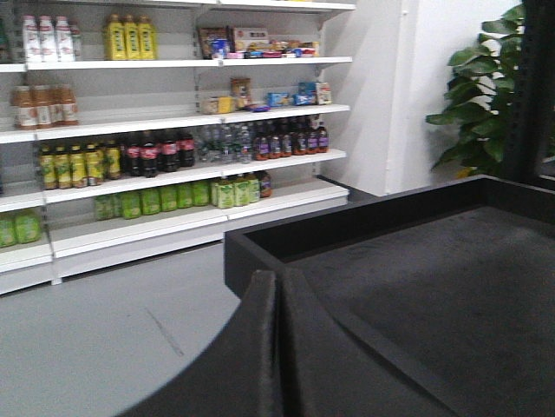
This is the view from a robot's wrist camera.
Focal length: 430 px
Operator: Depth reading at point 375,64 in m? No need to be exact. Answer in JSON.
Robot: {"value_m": 2.8}
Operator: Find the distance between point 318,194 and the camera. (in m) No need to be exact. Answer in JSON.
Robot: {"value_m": 2.9}
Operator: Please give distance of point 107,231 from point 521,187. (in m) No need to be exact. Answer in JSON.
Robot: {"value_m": 2.0}
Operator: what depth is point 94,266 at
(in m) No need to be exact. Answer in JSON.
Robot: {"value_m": 2.2}
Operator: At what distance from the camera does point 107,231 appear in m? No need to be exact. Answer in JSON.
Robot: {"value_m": 2.3}
